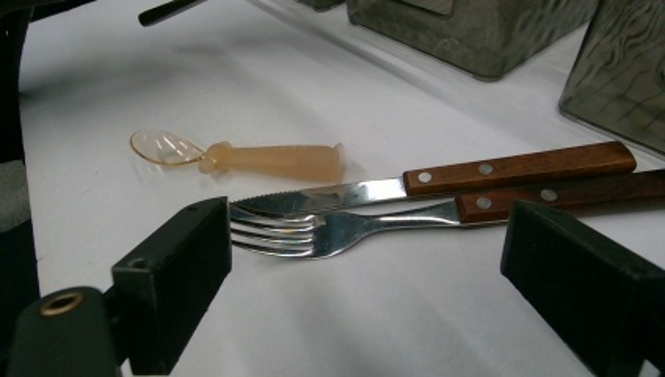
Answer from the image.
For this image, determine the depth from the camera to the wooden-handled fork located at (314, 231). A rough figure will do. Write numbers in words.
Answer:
sixteen centimetres
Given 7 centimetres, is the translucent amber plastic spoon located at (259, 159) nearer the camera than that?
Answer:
no
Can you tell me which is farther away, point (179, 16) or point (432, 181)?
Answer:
point (179, 16)
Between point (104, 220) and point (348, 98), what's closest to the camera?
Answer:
point (104, 220)
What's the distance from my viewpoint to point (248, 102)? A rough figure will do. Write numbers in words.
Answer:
twenty-four centimetres
